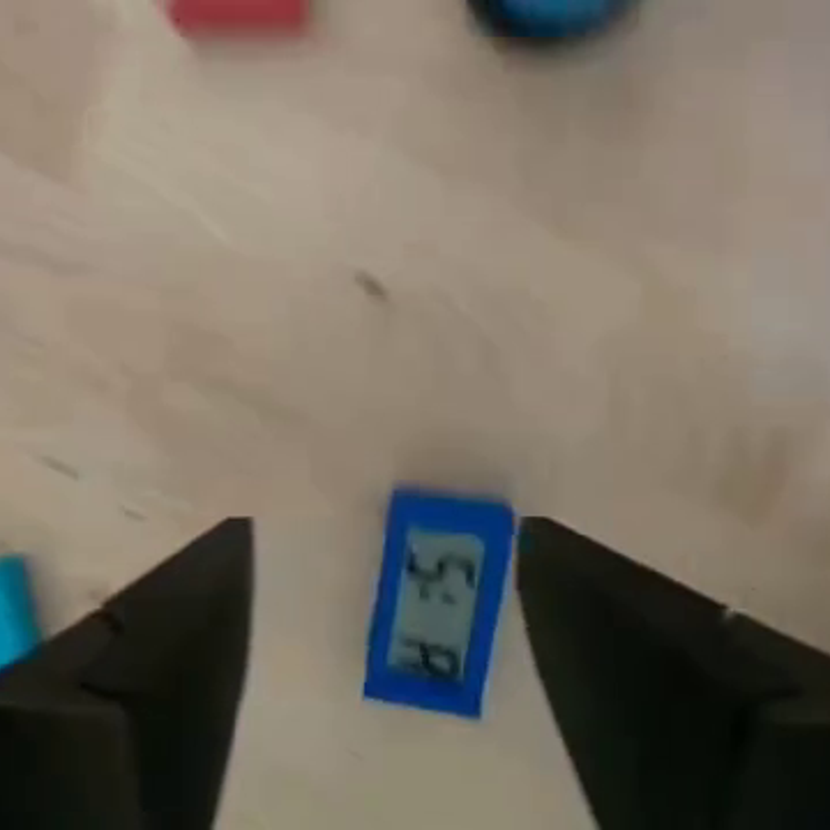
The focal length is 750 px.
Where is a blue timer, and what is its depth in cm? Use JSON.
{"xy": [450, 533], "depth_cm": 20.5}
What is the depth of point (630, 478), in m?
0.21
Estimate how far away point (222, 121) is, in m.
0.20
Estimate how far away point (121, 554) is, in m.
0.24
